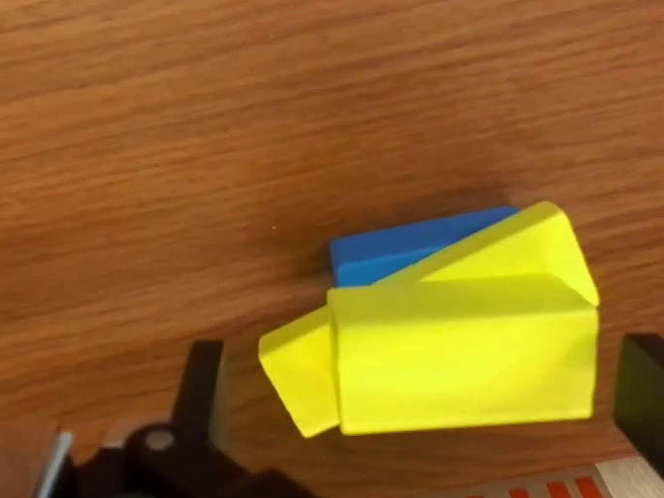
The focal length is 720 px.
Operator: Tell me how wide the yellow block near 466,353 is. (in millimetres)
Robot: 35 millimetres
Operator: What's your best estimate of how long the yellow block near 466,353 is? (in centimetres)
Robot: 6 centimetres
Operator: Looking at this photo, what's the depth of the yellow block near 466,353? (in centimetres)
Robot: 17 centimetres
